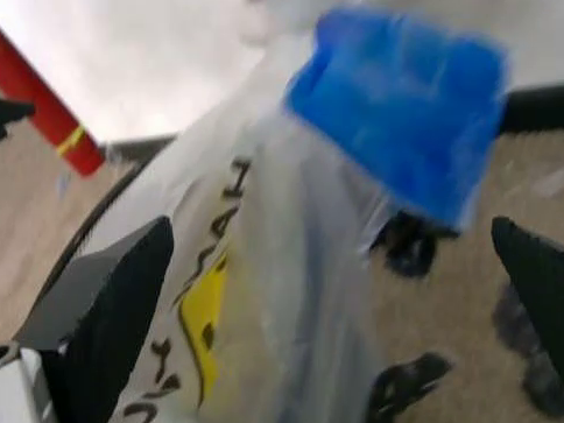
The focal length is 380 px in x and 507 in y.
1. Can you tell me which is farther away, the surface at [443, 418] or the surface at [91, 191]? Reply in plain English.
The surface at [91, 191] is the farther one.
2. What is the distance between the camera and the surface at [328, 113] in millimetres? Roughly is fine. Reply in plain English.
158 millimeters from the camera.
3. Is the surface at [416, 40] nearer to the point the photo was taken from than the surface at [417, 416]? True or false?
True.
